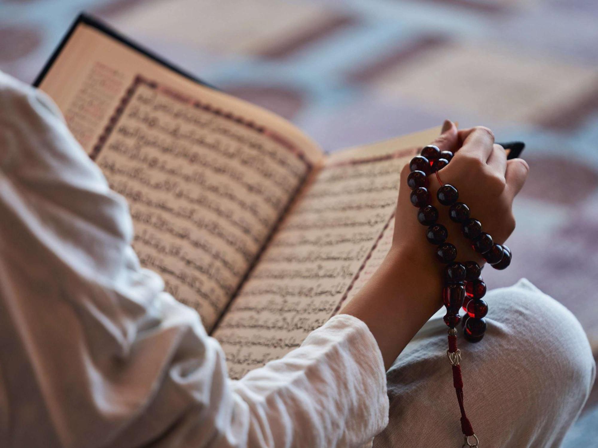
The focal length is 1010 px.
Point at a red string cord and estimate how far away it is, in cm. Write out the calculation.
Pixel: (459, 388)
Edge pixels: (449, 334), (467, 435)
Apparent size = √((467 - 449)² + (435 - 334)²) = 103 px
Physical size ≈ 6.5 cm
Distance from the camera = focal length · physical size / apparent size = 1010 · 6.5 / 103 = 63.7 cm
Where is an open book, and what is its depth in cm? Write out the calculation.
Pixel: (229, 192)
Edge pixels: (56, 55), (352, 294)
Apparent size = √((352 - 56)² + (294 - 55)²) = 380 px
Physical size ≈ 32.3 cm
Distance from the camera = focal length · physical size / apparent size = 1010 · 32.3 / 380 = 85.8 cm
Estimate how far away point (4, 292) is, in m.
0.495
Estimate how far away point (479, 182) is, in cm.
65.0
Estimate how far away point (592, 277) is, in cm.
117.9
